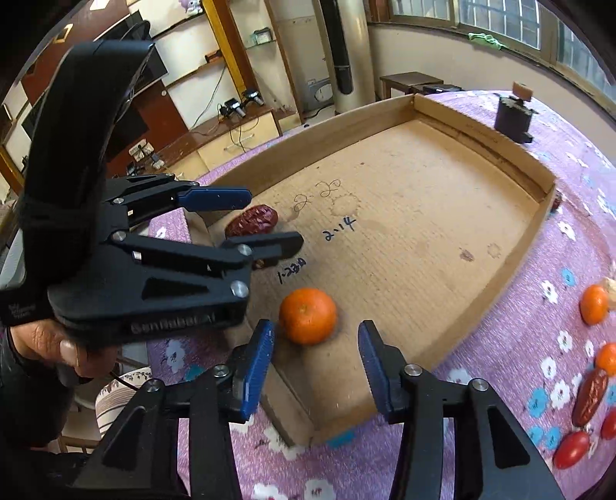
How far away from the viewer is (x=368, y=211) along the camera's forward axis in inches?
7.18

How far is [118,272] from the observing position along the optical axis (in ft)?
0.21

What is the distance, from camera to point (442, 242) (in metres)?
0.16

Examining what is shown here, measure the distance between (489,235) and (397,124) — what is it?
0.18 meters

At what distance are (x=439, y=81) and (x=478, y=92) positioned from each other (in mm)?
1165

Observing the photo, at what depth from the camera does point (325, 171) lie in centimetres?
21.7

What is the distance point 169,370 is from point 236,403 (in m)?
0.12

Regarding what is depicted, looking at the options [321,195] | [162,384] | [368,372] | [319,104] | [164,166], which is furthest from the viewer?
[319,104]

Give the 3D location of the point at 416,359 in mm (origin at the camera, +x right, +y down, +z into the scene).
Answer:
(60, 56, 123)

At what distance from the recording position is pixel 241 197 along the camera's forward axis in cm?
17.3

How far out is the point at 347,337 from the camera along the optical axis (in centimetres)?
13.9

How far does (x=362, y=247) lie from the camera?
0.17 metres

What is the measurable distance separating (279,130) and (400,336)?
1.75m

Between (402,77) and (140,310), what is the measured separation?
167.1cm

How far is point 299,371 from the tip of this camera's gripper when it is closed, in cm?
3.1

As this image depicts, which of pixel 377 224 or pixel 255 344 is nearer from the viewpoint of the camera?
pixel 255 344

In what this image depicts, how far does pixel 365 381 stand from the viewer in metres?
0.12

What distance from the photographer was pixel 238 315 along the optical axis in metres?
0.09

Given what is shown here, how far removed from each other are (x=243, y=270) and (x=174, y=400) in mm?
63

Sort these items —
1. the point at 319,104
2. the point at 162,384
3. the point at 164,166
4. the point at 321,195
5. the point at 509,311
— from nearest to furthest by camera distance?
1. the point at 162,384
2. the point at 509,311
3. the point at 321,195
4. the point at 164,166
5. the point at 319,104

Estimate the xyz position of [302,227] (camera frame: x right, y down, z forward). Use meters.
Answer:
(-0.009, -0.029, 0.186)

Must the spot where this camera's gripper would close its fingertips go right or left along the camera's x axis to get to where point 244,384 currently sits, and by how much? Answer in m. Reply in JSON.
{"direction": "left", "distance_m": 0.025}

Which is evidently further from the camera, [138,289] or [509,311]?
[509,311]

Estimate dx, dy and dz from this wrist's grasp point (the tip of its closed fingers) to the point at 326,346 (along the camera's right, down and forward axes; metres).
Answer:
(0.006, 0.014, 0.009)

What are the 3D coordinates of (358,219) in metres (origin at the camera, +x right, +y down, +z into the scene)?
(0.034, -0.035, 0.180)

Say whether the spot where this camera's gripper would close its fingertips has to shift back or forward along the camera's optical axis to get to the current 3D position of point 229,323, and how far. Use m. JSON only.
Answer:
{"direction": "back", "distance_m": 0.040}

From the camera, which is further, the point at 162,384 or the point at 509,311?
the point at 509,311
